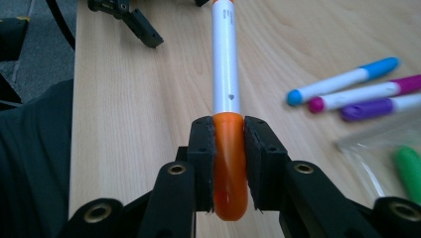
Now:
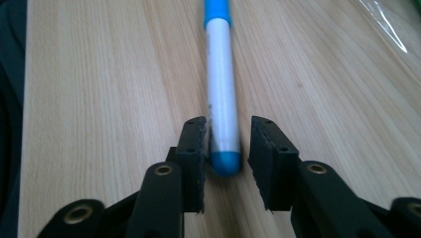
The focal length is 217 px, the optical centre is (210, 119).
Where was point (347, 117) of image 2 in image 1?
out of view
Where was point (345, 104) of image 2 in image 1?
out of view
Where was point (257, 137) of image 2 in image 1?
on the gripper
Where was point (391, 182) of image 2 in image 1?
out of view
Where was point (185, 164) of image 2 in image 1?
on the gripper
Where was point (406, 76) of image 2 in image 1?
out of view
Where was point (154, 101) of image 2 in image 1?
out of view
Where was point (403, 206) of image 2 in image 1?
on the gripper
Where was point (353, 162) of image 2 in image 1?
out of view
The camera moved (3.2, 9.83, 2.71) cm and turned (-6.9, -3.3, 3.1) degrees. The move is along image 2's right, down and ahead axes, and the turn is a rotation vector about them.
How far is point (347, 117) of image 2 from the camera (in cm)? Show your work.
Same point in image 1: out of view, so can't triangulate
Depth by eye ≈ 11.8 cm
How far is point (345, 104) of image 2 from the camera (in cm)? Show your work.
Same point in image 1: out of view, so can't triangulate
Depth by eye ≈ 12.1 cm
